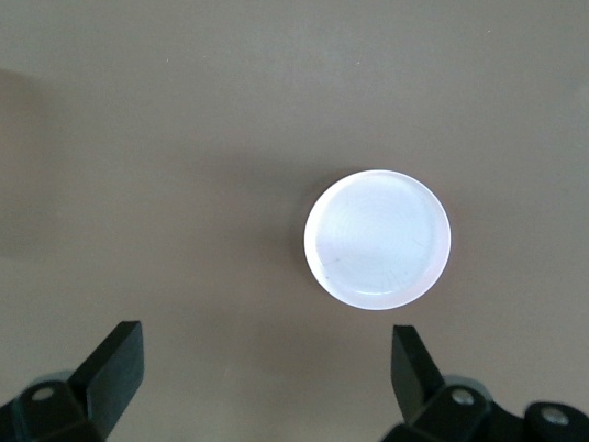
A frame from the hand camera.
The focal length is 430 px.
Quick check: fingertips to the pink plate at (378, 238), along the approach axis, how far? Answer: I'd say 386 mm.
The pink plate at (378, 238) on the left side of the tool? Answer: no
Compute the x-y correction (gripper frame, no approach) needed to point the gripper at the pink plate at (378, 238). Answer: Go 118 mm to the right and 61 mm down.
